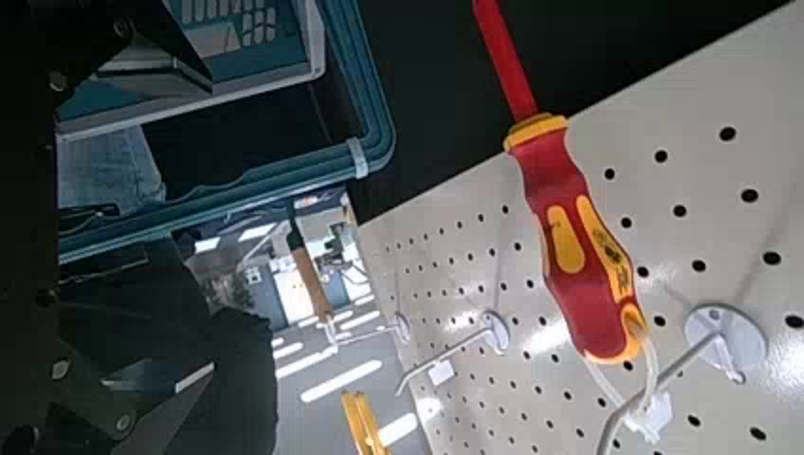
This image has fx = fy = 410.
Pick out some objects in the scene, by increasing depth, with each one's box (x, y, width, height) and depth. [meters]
1. red yellow screwdriver: [474, 0, 175, 364]; 0.149 m
2. white pegboard: [360, 4, 444, 451]; 0.194 m
3. metal pegboard hook: [595, 305, 173, 150]; 0.199 m
4. metal pegboard hook: [396, 311, 114, 85]; 0.347 m
5. metal pegboard hook: [336, 313, 75, 34]; 0.501 m

